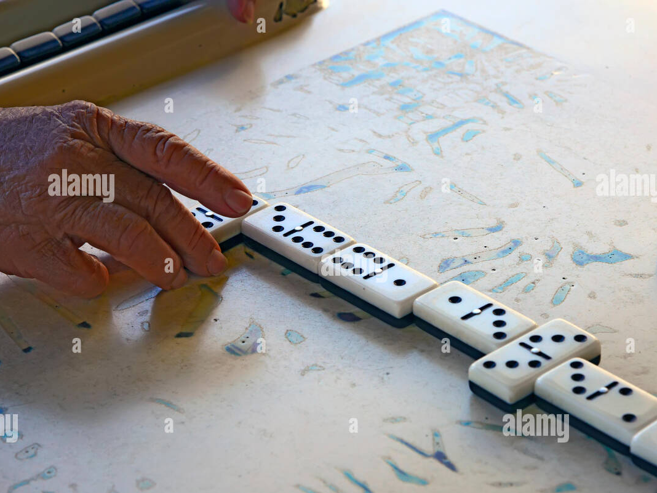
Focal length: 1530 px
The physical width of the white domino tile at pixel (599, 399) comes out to 23 millimetres.
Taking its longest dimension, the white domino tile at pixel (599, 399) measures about 49 millimetres.
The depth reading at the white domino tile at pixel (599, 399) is 610 millimetres.
